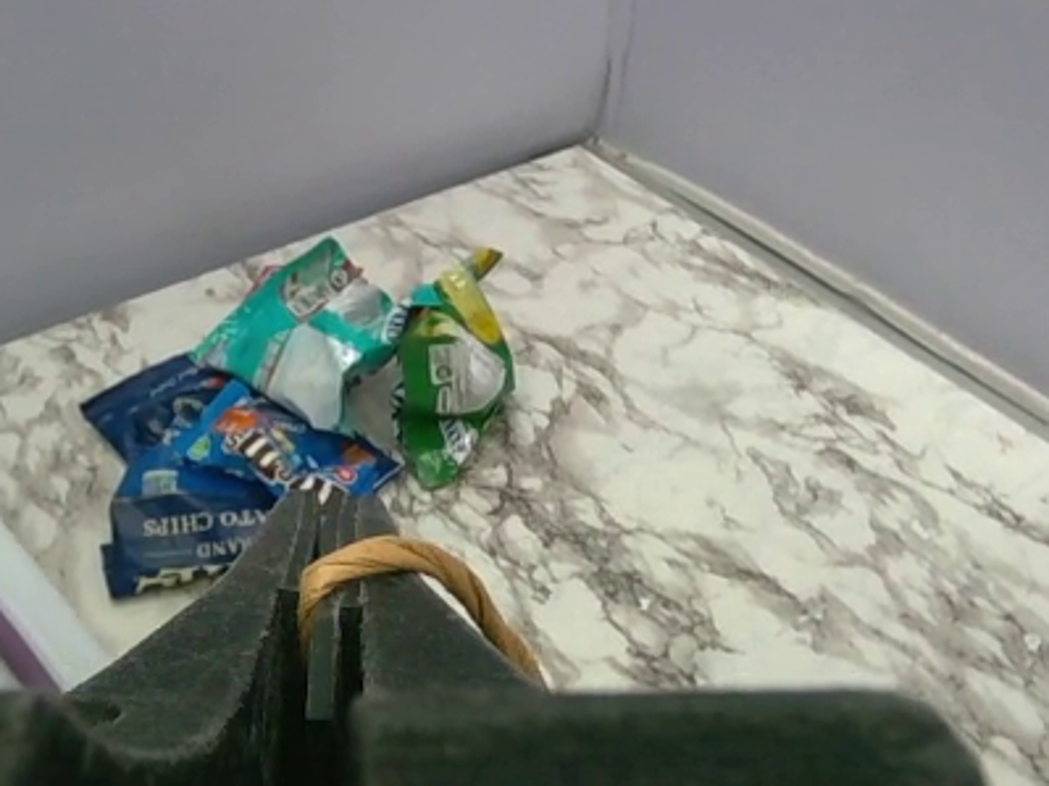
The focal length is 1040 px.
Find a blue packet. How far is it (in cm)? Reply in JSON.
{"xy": [135, 414], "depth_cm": 70.8}
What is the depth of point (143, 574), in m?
0.61
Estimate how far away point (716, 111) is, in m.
0.88
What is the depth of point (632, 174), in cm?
95.8
